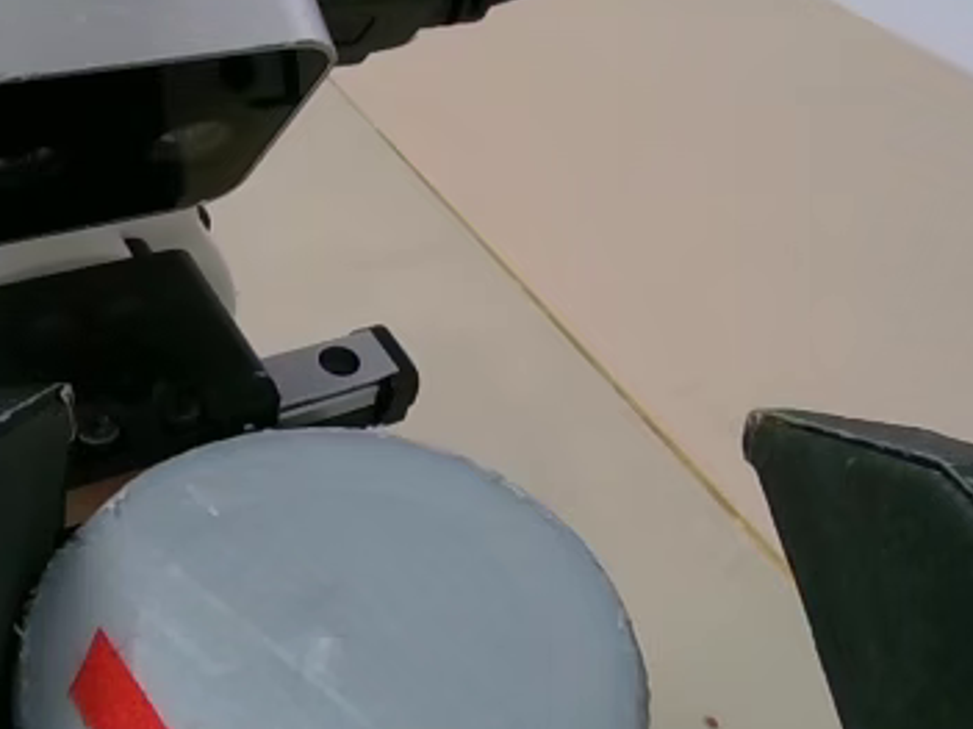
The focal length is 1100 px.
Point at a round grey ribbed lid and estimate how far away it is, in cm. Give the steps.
Location: (339, 619)
Endpoints: (16, 720), (642, 659)
Size in the image = √((642 - 16)² + (720 - 659)²) = 629 px
Physical size ≈ 4.5 cm
Distance = focal length × physical size / size in the image = 1100 × 4.5 / 629 = 7.9 cm
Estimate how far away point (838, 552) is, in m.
0.087
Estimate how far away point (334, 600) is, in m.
0.082
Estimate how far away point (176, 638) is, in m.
0.079
